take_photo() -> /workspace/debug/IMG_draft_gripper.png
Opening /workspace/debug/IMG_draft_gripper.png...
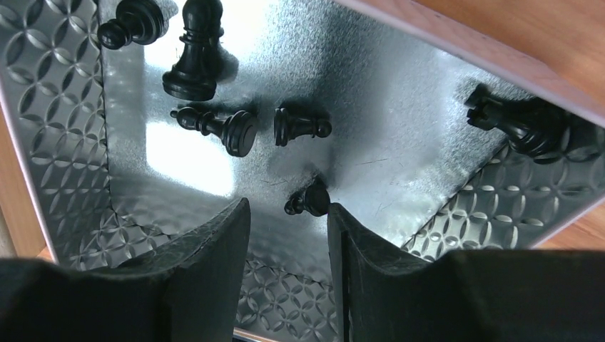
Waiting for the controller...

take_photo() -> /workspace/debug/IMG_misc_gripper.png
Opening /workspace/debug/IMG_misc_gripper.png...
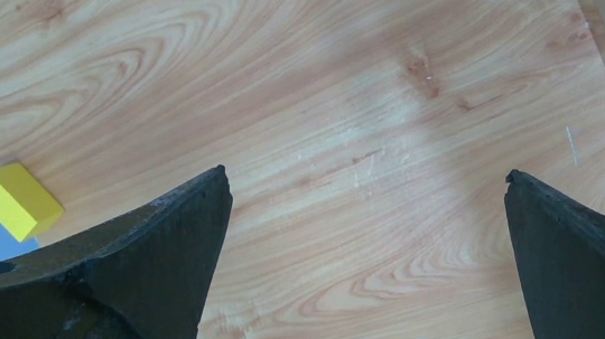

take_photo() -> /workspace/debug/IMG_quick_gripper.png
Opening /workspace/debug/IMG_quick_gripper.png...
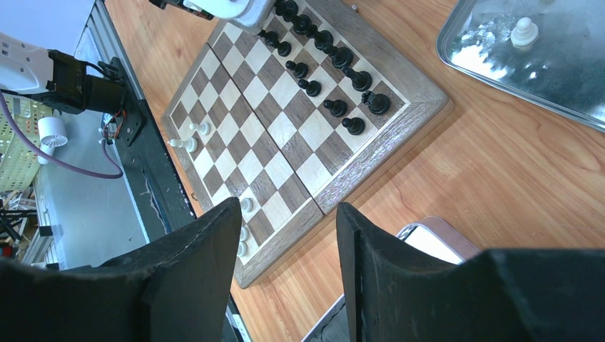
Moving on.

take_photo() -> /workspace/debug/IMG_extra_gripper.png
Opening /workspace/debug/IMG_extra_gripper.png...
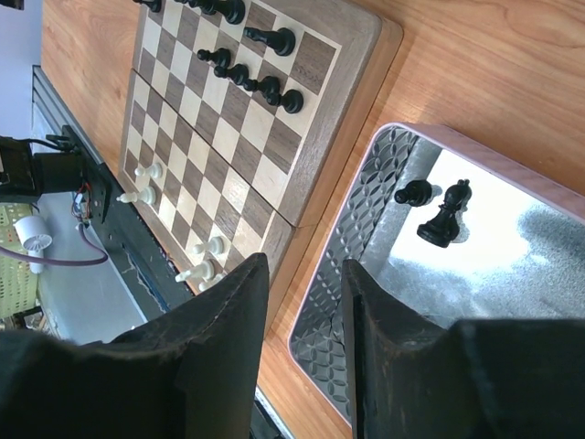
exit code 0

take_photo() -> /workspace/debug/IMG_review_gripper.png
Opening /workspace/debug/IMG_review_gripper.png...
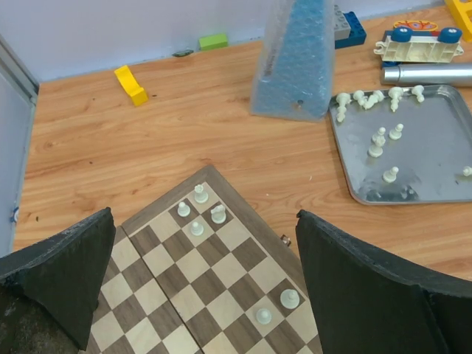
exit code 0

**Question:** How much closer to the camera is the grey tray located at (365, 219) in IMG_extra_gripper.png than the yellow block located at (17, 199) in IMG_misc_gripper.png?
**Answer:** 0.09 meters

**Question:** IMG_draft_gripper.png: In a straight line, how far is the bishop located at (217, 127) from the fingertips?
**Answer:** 0.05 meters

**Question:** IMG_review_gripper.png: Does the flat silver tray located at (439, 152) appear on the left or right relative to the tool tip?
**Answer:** Right

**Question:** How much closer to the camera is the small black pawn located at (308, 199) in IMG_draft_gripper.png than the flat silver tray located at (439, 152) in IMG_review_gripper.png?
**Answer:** 0.28 meters

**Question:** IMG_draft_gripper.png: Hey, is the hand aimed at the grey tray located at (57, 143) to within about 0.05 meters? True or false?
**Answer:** False

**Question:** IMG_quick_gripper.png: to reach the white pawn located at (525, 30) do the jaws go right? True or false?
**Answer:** True

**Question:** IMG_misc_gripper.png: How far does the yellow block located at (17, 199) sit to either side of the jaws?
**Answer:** Left 0.25 meters

